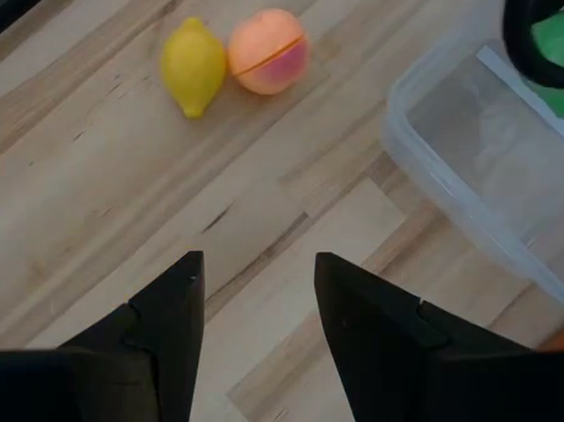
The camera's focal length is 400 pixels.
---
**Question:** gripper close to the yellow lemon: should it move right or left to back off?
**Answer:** right

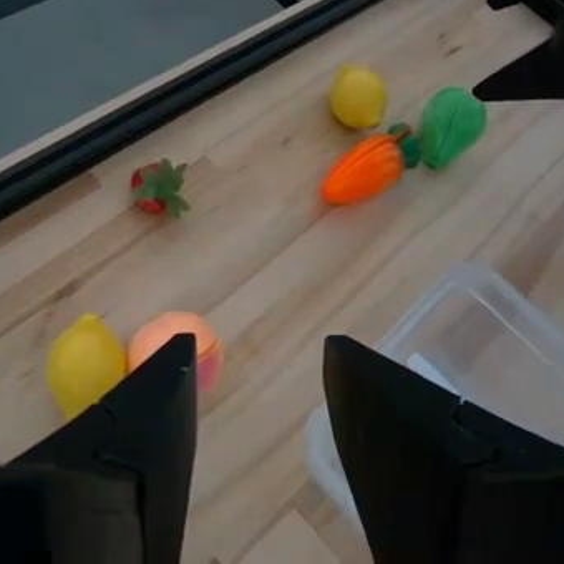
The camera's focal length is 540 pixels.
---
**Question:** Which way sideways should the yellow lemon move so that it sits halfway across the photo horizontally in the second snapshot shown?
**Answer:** right

